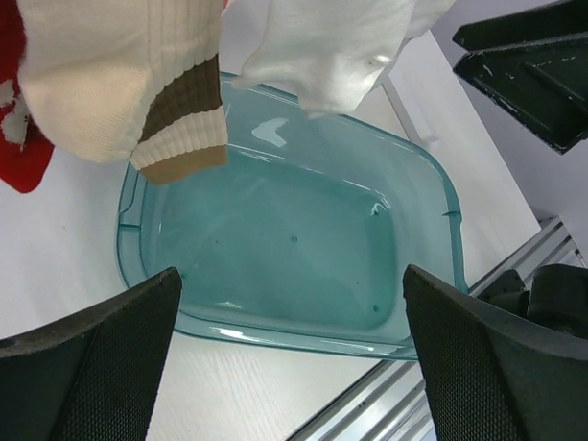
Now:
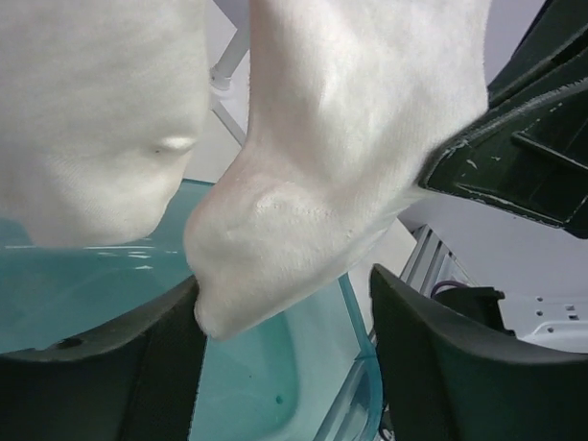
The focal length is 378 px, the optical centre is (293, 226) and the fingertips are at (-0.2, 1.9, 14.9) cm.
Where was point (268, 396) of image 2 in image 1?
[367, 302]
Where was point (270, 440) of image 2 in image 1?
[364, 332]
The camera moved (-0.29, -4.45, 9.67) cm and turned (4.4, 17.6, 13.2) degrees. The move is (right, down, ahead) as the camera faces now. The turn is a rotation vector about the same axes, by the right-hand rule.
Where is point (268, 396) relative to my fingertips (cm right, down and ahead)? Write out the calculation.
In image 1: (367, 302)
Lens distortion: small
Without the rotation = (367, 302) rotated by (-4.4, -17.6, -13.2) degrees = (270, 325)
Shift in y = 325 − 396 = -71 px
Pixels from centre = 325 − 226 = 99 px
Depth = (focal length × move down − pixels from centre × move ahead) ÷ shift = (378 × (-4.45) − 99 × 9.67) ÷ (-71) = (-1682.1 − 957.33) ÷ (-71) = -2639.43 ÷ (-71) = 37.2 cm
Right of the camera = (x − centre x) × depth ÷ focal length = (268 − 293) × 37.2 ÷ 378 = -2.5 cm
Down from the camera = (y − centre y) × depth ÷ focal length = (396 − 226) × 37.2 ÷ 378 = 16.7 cm
Offset = (right, down, depth) − fingertips = (-2.5, 16.7, 37.2) − (-0.2, 1.9, 14.9) = (-2.3, 14.8, 22.3) cm
Between the fingers? no
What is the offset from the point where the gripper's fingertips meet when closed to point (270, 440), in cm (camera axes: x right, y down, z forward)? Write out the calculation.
In image 1: (364, 332)
Lens distortion: small
Without the rotation = (364, 332) rotated by (-4.4, -17.6, -13.2) degrees = (274, 356)
Shift in y = 356 − 440 = -84 px
Pixels from centre = 356 − 226 = 130 px
Depth = (focal length × move down − pixels from centre × move ahead) ÷ shift = (378 × (-4.45) − 130 × 9.67) ÷ (-84) = (-1682.1 − 1257.1) ÷ (-84) = -2939.2 ÷ (-84) = 35.0 cm
Right of the camera ≈ -2.2 cm
Down from the camera ≈ 20.0 cm
Offset = (right, down, depth) − fingertips = (-2.2, 20.0, 35.0) − (-0.2, 1.9, 14.9) = (-2.0, 18.1, 20.1) cm
Between the fingers? no
